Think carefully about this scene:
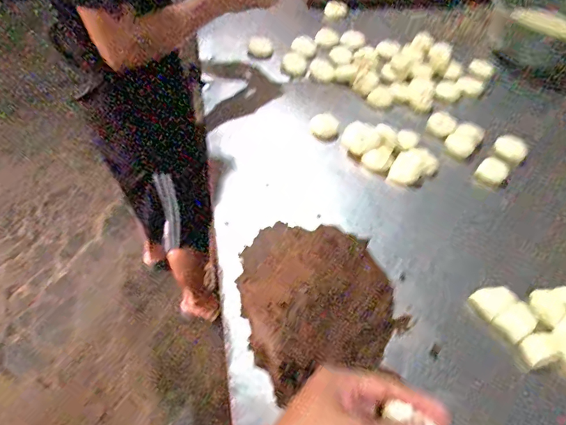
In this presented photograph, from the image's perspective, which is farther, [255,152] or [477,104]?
[477,104]

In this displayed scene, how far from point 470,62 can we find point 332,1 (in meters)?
0.419

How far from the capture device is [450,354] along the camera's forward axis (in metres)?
0.651

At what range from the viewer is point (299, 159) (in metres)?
0.875

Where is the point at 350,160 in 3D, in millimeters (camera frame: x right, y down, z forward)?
(133, -102, 875)

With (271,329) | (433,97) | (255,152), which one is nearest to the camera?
(271,329)

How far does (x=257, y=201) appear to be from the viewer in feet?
2.617

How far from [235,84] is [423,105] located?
1.401 feet

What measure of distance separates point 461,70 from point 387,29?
27.4 cm

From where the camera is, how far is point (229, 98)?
0.982 meters

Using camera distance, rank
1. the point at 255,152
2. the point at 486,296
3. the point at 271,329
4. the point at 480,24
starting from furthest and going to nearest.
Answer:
the point at 480,24 → the point at 255,152 → the point at 486,296 → the point at 271,329

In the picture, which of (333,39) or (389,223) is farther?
(333,39)

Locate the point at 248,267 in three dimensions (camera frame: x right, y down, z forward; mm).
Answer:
(-53, 85, 689)

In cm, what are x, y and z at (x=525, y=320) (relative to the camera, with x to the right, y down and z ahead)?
(36.9, 16.4, 67.6)

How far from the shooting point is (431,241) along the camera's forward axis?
0.787m

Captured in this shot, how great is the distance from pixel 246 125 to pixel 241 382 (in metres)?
0.529

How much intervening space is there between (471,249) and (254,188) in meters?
0.402

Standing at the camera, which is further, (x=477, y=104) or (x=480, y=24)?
(x=480, y=24)

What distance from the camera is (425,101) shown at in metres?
1.011

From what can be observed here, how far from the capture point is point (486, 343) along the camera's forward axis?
661mm

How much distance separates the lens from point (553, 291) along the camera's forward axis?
71.3cm

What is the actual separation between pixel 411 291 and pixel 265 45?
2.303 ft

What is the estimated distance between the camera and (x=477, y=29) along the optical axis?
1240 millimetres
